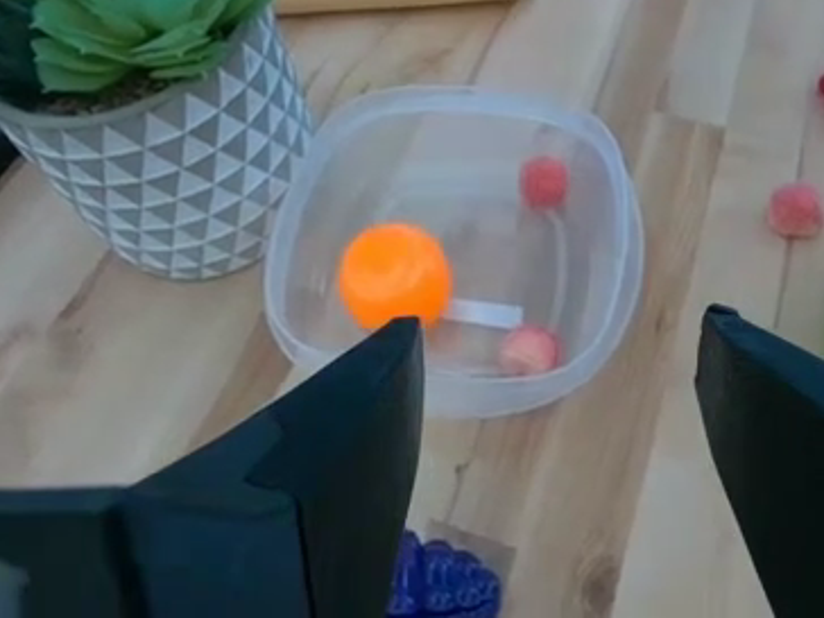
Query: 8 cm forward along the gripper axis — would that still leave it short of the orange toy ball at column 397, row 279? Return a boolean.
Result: True
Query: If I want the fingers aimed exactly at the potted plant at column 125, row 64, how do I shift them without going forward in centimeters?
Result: 15.3 to the left, 1.4 up
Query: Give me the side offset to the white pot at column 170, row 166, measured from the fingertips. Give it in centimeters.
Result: 14.8 to the left
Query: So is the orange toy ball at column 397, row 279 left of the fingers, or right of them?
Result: left
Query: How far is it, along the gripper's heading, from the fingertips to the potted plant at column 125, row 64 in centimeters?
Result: 19.4
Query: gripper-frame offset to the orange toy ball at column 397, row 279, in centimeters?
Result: 5.1 to the left, 8.4 down, 20.6 forward
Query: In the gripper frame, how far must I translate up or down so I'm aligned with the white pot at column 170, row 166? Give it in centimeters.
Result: 3.2 down
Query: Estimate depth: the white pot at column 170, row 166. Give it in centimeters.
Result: 31.8
